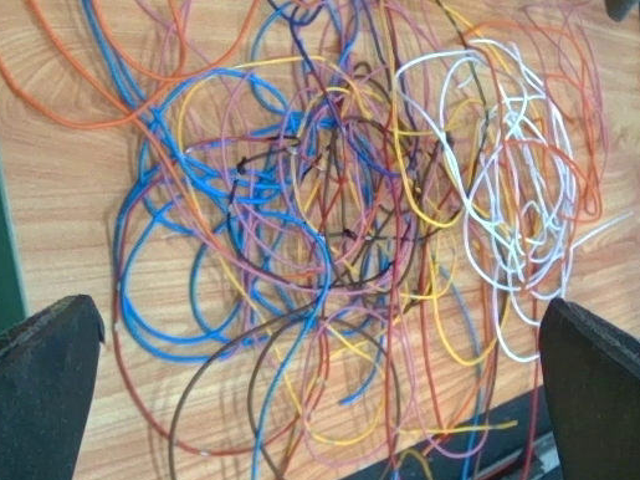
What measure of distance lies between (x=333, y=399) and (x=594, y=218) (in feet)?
0.963

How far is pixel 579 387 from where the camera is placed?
0.126m

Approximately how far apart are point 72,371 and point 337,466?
9.85 inches

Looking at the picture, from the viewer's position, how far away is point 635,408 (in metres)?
0.103

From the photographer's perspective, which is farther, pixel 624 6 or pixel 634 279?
pixel 634 279

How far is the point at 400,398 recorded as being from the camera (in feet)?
1.310

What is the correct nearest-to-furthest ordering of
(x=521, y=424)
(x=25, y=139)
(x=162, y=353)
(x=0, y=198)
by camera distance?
(x=0, y=198) < (x=25, y=139) < (x=162, y=353) < (x=521, y=424)

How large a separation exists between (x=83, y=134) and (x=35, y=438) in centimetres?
19.6

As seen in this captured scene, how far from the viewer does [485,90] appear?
0.491 meters

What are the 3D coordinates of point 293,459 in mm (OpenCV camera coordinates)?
(-11, 93, 346)

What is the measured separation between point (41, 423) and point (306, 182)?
0.256 meters

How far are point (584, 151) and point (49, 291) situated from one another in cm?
41.9

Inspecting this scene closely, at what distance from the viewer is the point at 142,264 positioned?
1.003 feet

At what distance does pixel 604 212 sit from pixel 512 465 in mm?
216

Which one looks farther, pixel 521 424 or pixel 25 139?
pixel 521 424

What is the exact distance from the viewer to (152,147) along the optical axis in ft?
1.031

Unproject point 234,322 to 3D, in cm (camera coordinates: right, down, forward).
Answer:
(-3.5, 3.4, 33.2)

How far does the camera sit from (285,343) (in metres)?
0.350

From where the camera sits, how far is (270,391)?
0.329m

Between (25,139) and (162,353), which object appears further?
(162,353)

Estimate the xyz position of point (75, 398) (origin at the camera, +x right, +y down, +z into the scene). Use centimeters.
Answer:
(-4.0, 2.6, 13.4)

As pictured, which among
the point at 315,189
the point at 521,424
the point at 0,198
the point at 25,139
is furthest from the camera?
the point at 521,424

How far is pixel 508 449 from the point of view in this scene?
18.26 inches
